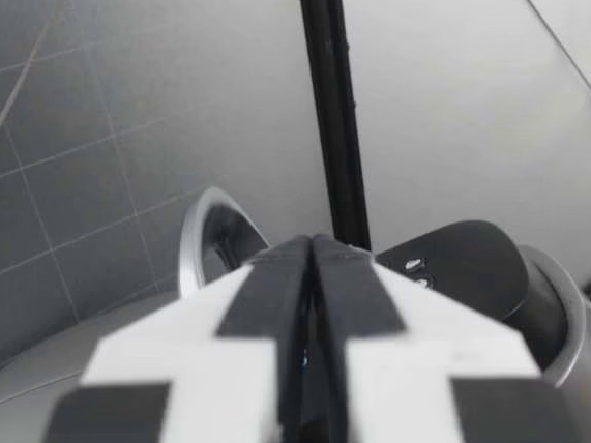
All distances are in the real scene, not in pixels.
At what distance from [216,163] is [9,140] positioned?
0.121m

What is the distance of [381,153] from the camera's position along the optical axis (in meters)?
0.484

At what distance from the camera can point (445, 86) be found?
50.8 cm

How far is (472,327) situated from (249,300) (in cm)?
2.7

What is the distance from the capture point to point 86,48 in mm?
332

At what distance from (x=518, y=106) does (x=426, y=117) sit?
0.120m

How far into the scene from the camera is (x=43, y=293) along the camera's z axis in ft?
1.160

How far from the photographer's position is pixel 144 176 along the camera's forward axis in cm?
37.3

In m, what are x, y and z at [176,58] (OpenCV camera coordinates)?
(-0.065, -0.090, 0.366)

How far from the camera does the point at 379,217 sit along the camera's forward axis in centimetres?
50.1

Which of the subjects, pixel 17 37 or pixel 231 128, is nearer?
pixel 17 37

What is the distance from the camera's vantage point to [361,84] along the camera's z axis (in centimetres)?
45.3

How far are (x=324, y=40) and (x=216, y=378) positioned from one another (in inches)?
14.80

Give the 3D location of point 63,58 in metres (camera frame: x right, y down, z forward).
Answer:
(-0.113, -0.080, 0.326)

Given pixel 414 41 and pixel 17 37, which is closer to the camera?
pixel 17 37

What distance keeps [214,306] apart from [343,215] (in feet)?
1.309

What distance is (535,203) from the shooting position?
2.086ft

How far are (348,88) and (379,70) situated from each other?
1.51 inches

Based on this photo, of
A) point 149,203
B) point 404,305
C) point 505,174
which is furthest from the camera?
point 505,174

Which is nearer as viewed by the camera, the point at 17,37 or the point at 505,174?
the point at 17,37

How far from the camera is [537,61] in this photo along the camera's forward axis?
575 millimetres

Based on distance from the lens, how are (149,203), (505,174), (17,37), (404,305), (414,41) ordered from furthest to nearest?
1. (505,174)
2. (414,41)
3. (149,203)
4. (17,37)
5. (404,305)

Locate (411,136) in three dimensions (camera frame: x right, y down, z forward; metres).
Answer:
(0.088, -0.065, 0.499)
